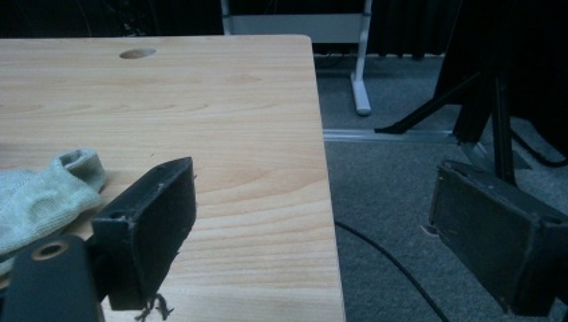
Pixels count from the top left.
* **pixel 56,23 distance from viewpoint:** 142.5 cm
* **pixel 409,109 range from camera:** 148.1 cm
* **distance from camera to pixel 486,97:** 108.5 cm
